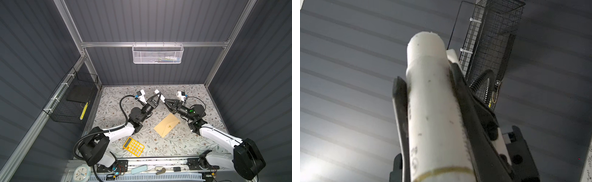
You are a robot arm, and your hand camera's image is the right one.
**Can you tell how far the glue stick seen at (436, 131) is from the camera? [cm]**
9.8 centimeters

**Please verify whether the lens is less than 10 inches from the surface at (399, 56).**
no

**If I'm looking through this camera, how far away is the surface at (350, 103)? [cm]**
77.1 centimeters

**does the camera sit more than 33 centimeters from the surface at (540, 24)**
yes

